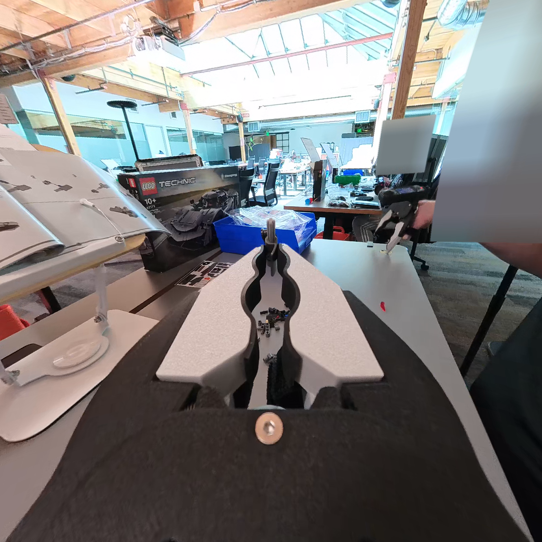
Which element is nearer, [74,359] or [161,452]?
[161,452]

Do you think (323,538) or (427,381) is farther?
(427,381)

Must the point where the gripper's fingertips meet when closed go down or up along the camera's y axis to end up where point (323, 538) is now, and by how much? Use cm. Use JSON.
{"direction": "down", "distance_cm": 5.8}

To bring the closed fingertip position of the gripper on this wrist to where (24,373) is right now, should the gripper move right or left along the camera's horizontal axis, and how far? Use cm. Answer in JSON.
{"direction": "left", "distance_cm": 37.3}

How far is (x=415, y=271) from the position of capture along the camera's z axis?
0.60 m

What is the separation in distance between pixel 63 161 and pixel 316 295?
0.52 metres

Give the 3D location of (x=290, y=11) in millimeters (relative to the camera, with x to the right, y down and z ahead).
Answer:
(277, -3660, 3214)

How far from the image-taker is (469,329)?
1560 millimetres

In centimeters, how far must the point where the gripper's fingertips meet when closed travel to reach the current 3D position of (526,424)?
35.9

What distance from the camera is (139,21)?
152.47 inches

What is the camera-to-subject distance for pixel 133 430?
52 millimetres

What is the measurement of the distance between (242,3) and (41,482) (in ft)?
17.06

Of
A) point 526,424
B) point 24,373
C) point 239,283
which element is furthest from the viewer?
point 24,373

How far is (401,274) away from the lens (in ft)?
1.93

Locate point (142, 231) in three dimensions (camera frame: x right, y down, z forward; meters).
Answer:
(-0.238, -0.073, 0.423)

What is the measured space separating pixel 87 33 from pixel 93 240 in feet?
21.69

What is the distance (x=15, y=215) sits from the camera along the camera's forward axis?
0.27 meters

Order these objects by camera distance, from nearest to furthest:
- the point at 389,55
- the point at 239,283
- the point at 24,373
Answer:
1. the point at 239,283
2. the point at 24,373
3. the point at 389,55

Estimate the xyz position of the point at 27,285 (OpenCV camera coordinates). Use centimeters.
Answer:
(-28.6, 1.7, 26.8)

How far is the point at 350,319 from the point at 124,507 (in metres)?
0.07

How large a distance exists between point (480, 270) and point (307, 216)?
8.037 ft

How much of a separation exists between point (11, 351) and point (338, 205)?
1.84 m

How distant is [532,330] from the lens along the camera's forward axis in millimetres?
303

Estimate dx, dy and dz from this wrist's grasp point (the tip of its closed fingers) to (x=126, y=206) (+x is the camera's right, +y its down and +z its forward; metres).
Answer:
(-0.276, -0.107, 0.281)

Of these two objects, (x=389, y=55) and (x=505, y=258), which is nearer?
(x=505, y=258)

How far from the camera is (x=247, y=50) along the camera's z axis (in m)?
4.92

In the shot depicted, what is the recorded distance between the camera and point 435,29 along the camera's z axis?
4258mm
